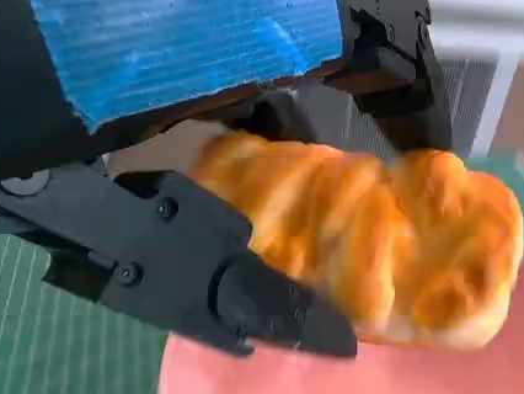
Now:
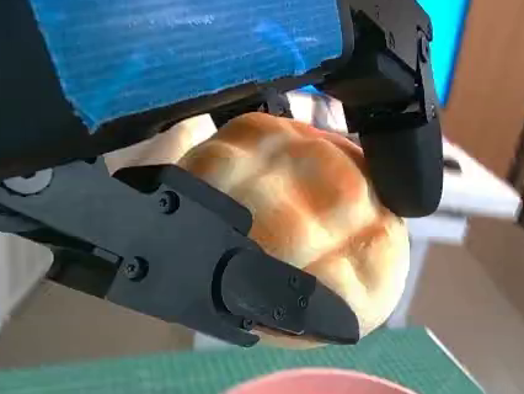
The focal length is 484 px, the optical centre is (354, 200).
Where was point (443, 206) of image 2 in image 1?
out of view
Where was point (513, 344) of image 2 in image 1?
out of view
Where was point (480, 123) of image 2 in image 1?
out of view
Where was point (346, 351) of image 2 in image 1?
hidden
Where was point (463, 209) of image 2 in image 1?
out of view
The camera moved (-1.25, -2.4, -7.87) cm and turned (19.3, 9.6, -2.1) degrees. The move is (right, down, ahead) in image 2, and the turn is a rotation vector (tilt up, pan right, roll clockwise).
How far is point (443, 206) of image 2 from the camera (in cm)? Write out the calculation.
Same point in image 1: out of view, so can't triangulate
Depth ≈ 108.0 cm
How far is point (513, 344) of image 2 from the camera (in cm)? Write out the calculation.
Same point in image 1: out of view, so can't triangulate
Depth ≈ 203.2 cm
